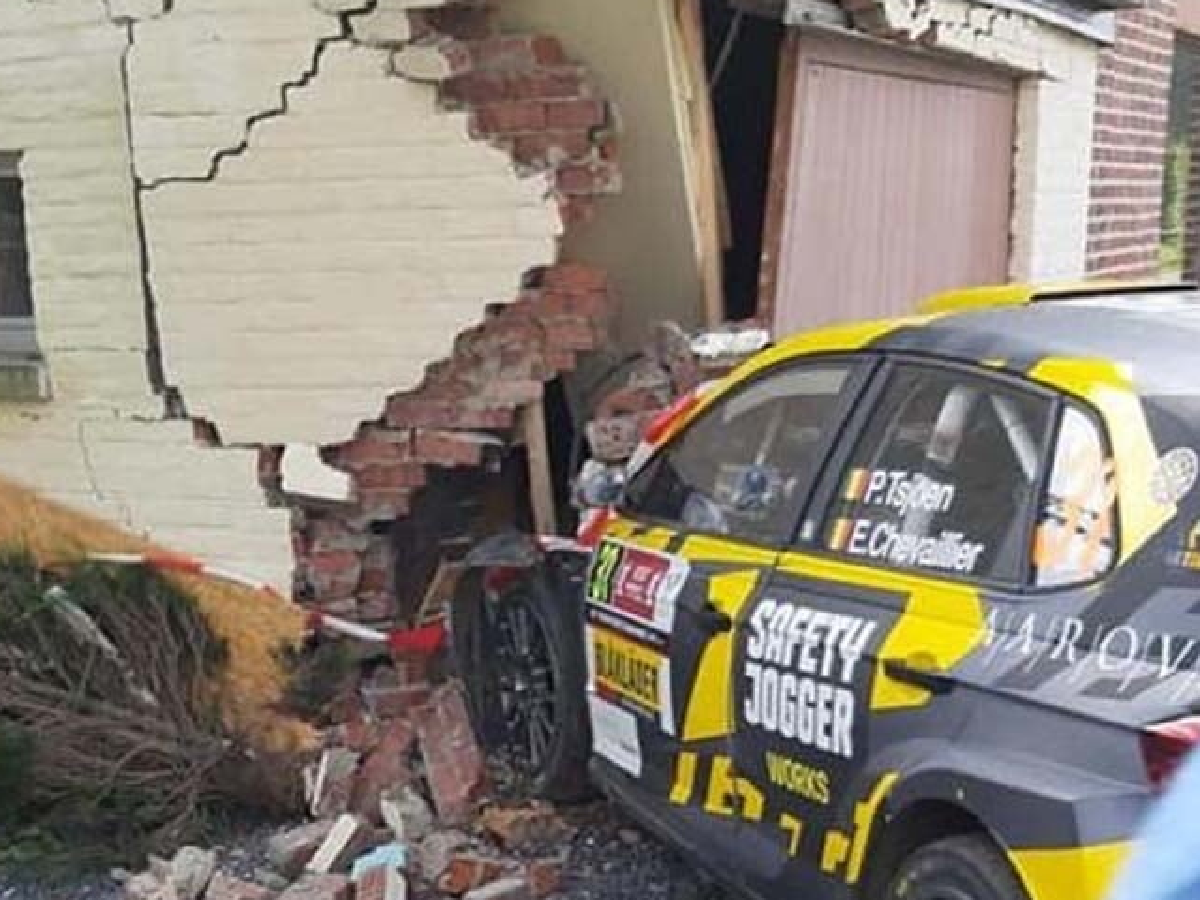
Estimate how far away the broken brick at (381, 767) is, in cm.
482.8
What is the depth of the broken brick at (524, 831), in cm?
443.8
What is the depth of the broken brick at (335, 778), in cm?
477.0
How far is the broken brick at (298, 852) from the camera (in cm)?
436.7
